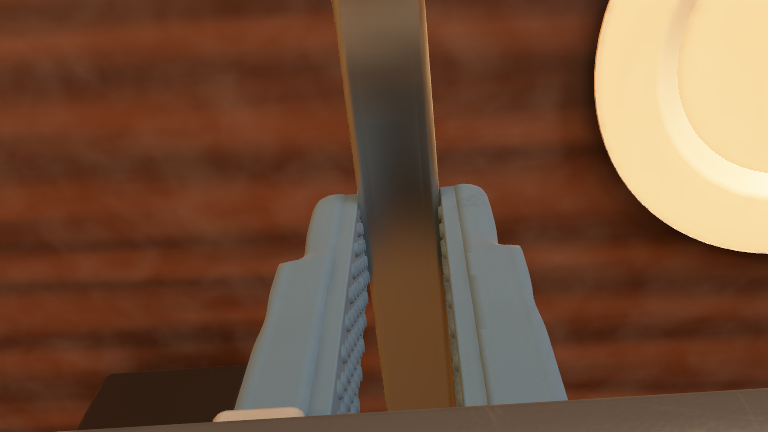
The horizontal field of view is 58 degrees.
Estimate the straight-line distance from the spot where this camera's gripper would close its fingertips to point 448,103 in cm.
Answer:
30.9

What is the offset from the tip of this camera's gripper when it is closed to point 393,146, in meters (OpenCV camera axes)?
(-0.002, -0.017, -0.017)

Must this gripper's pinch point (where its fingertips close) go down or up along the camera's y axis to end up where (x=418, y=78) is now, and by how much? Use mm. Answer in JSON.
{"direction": "up", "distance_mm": 30}

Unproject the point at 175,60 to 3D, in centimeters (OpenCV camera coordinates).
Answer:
(-13.5, -10.1, 45.1)

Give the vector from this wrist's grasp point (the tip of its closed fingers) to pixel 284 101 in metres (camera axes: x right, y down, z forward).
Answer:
(-0.070, -0.079, 0.298)

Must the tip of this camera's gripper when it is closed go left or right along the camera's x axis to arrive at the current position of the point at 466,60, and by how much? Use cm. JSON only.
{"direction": "right", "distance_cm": 4.8}

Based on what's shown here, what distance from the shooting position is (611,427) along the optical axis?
71 mm

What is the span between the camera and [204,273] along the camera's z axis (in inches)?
20.68

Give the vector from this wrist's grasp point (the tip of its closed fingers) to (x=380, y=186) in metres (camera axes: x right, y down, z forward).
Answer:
(-0.005, -0.009, -0.013)

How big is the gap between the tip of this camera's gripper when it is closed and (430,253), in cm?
1.0

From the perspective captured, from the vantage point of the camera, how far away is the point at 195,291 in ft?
1.749

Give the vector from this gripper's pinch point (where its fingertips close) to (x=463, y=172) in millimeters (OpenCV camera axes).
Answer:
(51, -33, 319)

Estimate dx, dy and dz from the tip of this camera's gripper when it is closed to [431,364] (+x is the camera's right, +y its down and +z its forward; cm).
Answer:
(0.7, 3.4, 0.9)

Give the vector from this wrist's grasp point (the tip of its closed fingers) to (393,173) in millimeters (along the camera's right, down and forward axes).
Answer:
(-2, -12, -14)

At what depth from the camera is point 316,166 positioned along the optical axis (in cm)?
48.3

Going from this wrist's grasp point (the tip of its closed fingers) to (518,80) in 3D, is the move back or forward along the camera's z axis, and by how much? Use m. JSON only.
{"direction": "forward", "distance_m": 0.289}

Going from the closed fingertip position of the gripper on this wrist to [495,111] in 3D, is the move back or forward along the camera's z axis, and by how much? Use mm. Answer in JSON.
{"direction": "forward", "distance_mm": 298}

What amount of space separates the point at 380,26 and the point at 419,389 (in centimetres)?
9.1
